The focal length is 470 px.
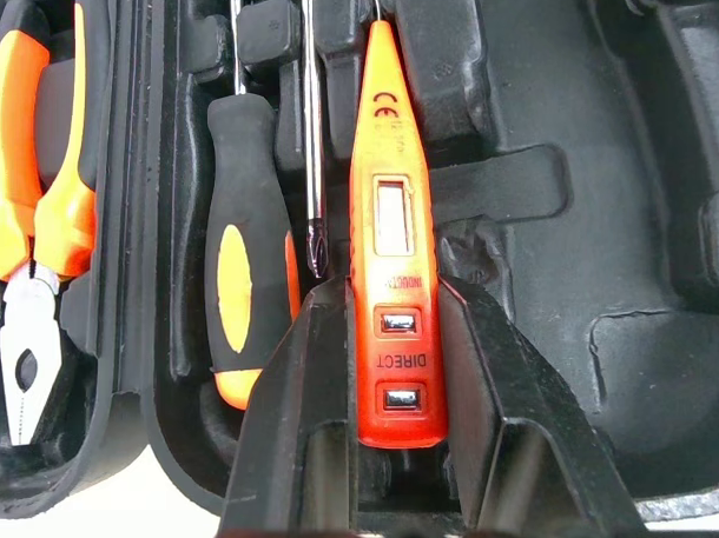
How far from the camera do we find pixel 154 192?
12.2 cm

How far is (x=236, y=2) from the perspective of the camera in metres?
0.138

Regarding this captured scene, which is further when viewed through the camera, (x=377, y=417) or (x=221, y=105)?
(x=221, y=105)

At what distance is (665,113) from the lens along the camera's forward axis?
0.105 m

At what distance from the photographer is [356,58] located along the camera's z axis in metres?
0.121

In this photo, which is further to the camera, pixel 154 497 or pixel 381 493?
pixel 154 497

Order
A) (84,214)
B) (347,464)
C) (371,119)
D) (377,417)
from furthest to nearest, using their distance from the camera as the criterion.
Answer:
1. (84,214)
2. (371,119)
3. (377,417)
4. (347,464)

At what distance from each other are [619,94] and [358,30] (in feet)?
0.221

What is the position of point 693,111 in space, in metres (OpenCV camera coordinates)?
(0.071, -0.034, 0.099)

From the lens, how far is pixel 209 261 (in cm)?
11.8

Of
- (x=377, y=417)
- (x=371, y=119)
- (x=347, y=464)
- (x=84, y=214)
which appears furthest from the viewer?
(x=84, y=214)

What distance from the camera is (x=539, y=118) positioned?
0.388 feet

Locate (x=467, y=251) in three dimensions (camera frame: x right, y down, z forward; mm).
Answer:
(25, -4, 108)

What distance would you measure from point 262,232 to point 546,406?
0.080 m

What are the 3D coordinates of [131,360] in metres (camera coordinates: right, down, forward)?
(-0.059, 0.024, 0.118)

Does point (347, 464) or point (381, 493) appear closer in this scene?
point (347, 464)

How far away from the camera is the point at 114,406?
4.56 inches

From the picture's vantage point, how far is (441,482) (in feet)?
0.303

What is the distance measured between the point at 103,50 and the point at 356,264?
10.9 cm

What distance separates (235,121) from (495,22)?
7.6cm

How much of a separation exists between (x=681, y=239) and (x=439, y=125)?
59mm

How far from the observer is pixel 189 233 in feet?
0.402

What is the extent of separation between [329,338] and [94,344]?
7.7cm
